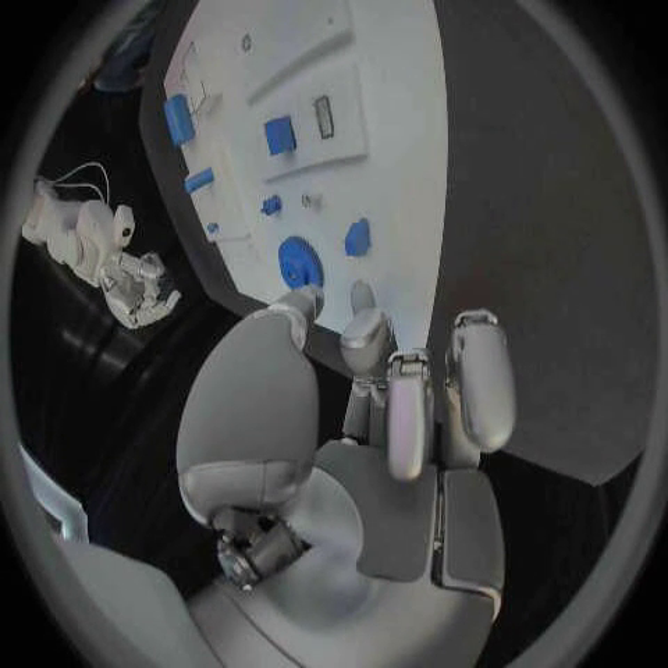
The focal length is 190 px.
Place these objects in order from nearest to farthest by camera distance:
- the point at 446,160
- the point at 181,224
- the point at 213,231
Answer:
1. the point at 446,160
2. the point at 213,231
3. the point at 181,224

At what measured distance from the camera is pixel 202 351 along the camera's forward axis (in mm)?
899

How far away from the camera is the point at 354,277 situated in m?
0.188

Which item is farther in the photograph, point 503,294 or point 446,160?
point 503,294

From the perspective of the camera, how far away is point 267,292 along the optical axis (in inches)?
12.39

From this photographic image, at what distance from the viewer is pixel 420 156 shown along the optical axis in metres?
0.090

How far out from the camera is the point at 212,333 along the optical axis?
3.212ft

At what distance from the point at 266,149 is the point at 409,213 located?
136 mm

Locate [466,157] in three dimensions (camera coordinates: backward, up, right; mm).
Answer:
(-77, 85, 77)

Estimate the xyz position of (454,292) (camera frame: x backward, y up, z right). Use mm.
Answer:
(-139, 28, 98)

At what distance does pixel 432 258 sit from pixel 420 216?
0.028 metres

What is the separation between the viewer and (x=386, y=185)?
0.115 meters

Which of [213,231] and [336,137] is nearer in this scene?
[336,137]

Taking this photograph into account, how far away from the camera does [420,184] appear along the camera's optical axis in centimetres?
10.2

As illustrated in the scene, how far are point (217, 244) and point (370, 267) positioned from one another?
333 mm

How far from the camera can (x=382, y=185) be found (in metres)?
0.117

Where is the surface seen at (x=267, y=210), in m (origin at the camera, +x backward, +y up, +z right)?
(-0.171, 0.102, -0.071)

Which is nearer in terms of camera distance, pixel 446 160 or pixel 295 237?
pixel 446 160

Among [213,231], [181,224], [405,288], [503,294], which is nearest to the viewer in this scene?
[503,294]

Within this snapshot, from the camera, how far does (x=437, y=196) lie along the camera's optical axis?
10.0cm

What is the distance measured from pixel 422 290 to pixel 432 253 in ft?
0.097

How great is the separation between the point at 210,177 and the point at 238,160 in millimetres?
61

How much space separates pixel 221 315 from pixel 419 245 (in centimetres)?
118.8
